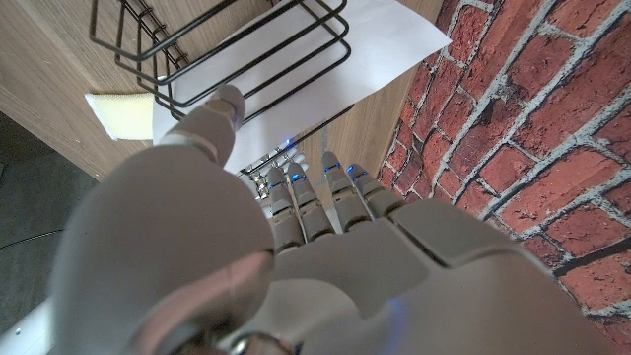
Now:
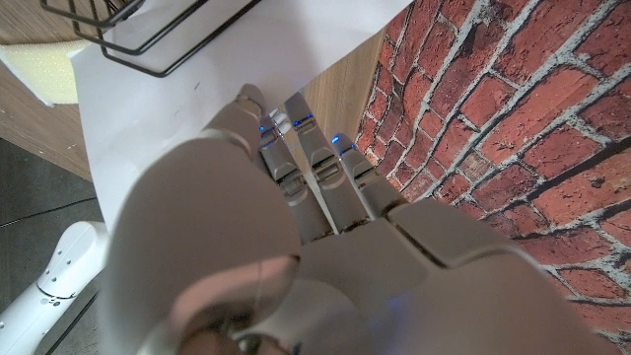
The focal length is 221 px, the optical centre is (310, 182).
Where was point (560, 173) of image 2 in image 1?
[588, 252]
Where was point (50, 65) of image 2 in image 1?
[124, 111]
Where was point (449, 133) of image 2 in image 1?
[468, 194]
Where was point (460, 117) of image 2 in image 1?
[480, 181]
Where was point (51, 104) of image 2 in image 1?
[116, 138]
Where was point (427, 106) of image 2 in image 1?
[446, 165]
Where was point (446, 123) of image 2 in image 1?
[465, 184]
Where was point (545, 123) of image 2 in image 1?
[568, 199]
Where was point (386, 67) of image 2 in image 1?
[407, 124]
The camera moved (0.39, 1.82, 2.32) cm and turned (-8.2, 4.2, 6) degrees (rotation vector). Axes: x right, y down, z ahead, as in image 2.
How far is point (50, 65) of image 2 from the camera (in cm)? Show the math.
In image 1: (124, 111)
Lens distortion: small, but non-square pixels can throw off triangulation
Depth ≈ 26.4 cm
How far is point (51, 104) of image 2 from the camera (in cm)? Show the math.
In image 1: (116, 138)
Lens distortion: small
Corrected for the turn = (116, 138) rotated by (8.2, -4.2, -6) degrees = (72, 123)
Disparity in x = 72 - 51 = 21 px
Pixels from centre = 72 - 310 = -238 px
Depth = (focal length * move right - pixels from centre * move ahead) / disparity = (221 * 0.39 - (-238) * 2.32) / 21 = (86.19 - (-552.16)) / 21 = 638.35 / 21 = 30.4 cm
